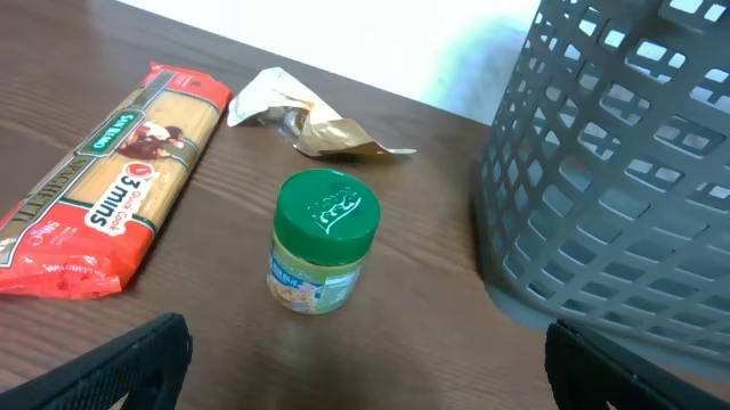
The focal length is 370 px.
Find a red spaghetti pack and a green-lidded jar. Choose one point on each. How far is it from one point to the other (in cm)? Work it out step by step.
Red spaghetti pack: pixel (110, 188), depth ≈ 26.4 cm
Green-lidded jar: pixel (324, 243), depth ≈ 21.1 cm
Offset in the image plane ≈ 16.4 cm
Depth offset = 26.4 − 21.1 = 5.3 cm
Total distance = √(offset in the image plane² + depth offset²) = √(16.4² + 5.3²) = 17.2 cm
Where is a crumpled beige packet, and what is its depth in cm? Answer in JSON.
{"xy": [301, 113], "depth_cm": 40.5}
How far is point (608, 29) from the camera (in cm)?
20.2
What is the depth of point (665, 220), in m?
0.21
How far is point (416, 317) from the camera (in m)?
0.29
